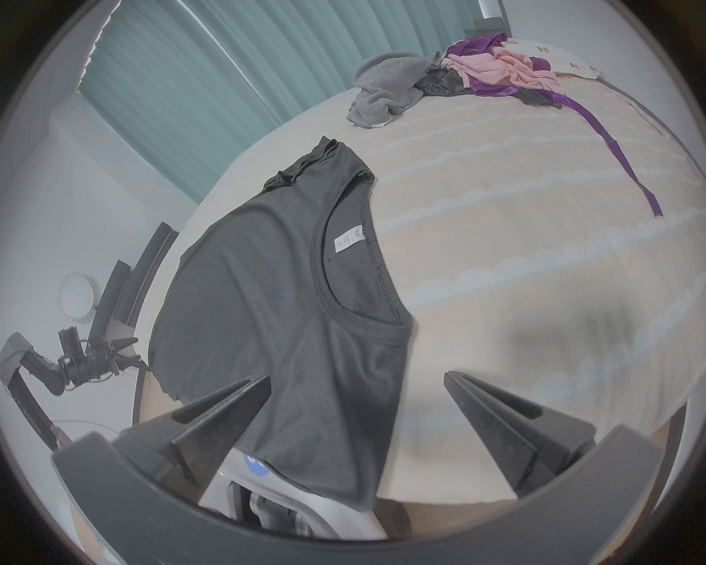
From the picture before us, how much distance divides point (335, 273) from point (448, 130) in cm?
25.6

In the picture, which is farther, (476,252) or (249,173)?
(249,173)

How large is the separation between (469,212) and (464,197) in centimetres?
1.9

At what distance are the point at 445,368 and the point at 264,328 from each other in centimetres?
16.1

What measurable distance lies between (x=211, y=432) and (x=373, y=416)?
0.087 m

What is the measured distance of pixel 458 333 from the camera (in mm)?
104

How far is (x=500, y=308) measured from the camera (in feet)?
0.321

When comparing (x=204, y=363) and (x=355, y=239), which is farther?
(x=204, y=363)

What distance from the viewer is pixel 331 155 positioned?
0.923 feet

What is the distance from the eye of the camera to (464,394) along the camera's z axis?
0.228 ft

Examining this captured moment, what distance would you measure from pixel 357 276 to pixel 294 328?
0.232 ft

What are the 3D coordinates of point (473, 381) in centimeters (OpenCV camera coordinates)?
(5.6, 4.5, 7.3)

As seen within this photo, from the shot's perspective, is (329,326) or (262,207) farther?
(262,207)

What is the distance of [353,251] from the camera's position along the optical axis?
0.170 metres

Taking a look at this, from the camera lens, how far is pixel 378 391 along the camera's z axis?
108mm

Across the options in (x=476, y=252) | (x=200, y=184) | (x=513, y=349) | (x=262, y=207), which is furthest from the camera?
(x=200, y=184)

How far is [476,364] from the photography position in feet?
0.299

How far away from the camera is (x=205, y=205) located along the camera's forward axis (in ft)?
2.427

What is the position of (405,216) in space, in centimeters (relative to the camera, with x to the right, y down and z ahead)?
(4.8, -6.1, 16.4)

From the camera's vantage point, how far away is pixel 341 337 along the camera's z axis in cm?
13.7

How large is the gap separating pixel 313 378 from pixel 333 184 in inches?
8.91

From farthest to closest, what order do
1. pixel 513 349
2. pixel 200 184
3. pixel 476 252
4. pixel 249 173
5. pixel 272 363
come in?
pixel 200 184
pixel 249 173
pixel 272 363
pixel 476 252
pixel 513 349

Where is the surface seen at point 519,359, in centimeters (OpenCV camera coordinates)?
(9.3, 4.2, 8.1)
